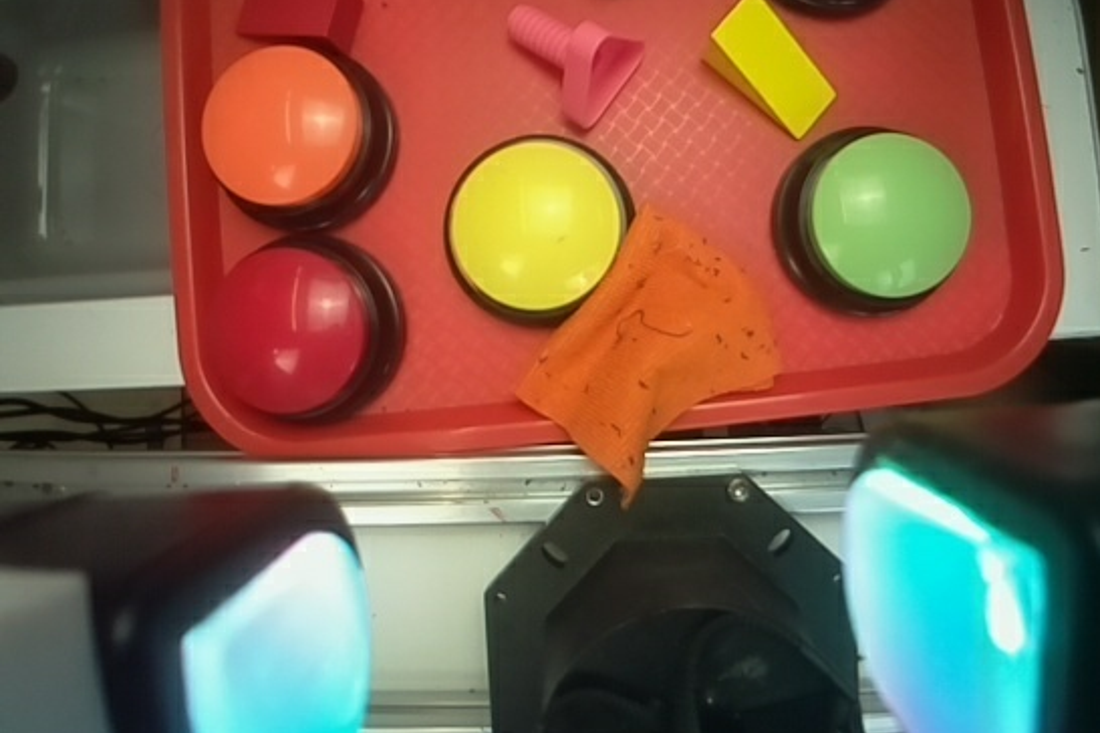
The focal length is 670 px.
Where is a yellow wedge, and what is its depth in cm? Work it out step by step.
Pixel: (770, 65)
Opposite edges: (723, 20), (824, 110)
Size in pixels = √((824 − 723)² + (110 − 20)²) = 135 px
True size ≈ 6.4 cm
Distance from the camera = focal length × true size ÷ size in pixels = 670 × 6.4 ÷ 135 = 31.8 cm
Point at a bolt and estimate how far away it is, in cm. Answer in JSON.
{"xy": [579, 61], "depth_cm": 27.2}
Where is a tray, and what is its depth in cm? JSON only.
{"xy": [194, 156], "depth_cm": 30.1}
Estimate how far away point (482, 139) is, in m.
0.308
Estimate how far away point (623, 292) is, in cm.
28.2
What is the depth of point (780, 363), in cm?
30.6
